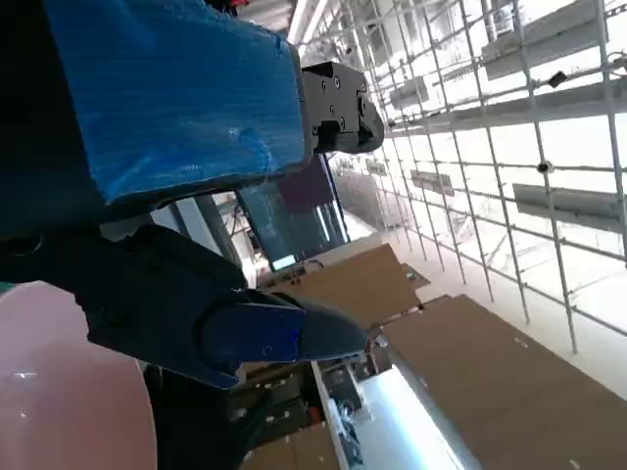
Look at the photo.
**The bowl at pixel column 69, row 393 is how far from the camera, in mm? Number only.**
266

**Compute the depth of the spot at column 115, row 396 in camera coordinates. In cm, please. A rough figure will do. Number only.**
29

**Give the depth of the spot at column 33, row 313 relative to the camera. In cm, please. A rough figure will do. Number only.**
24

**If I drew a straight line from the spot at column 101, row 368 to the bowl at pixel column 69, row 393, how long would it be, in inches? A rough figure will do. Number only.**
1

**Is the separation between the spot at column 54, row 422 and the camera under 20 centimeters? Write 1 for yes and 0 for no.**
0

